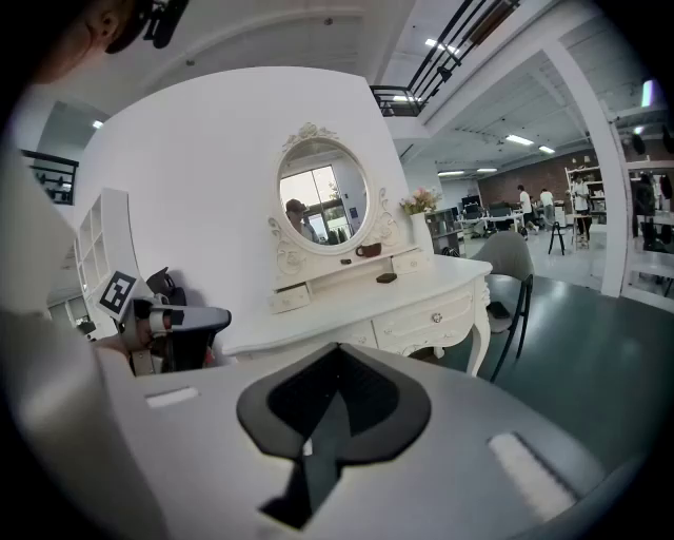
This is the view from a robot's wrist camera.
am i right that point (231,290) is further from camera than point (410,281)
(Y/N) Answer: Y
Camera-to-point (244,238) range? Roughly is fine. Answer in a sentence. Answer: The z-distance from the camera to point (244,238) is 29 in.
Which one is more in the foreground, point (478,342) or point (357,121)? Answer in a sentence. Answer: From the camera's viewpoint, the closer of point (478,342) and point (357,121) is point (478,342).
Which of point (300,296) and point (387,235) is at the front, depth-wise? Answer in a sentence. Answer: Of the two, point (300,296) and point (387,235), the one nearest the camera is point (300,296).
